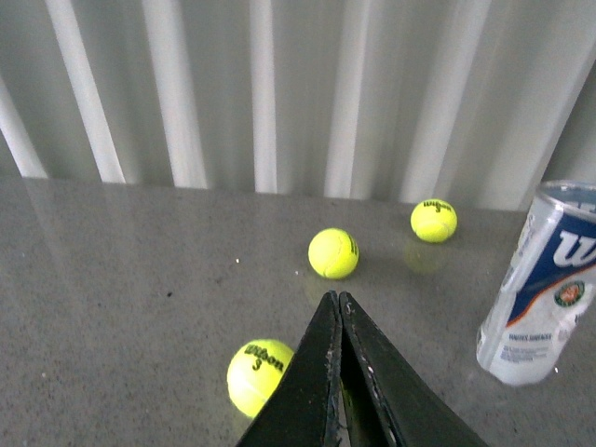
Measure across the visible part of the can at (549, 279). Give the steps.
Actual size ≈ 20.7 cm
Edges: (507, 383), (589, 184)
Apparent size = √((589 - 507)² + (383 - 184)²) = 215 px
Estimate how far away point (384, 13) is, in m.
0.52
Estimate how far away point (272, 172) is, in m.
0.67
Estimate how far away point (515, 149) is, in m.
0.64
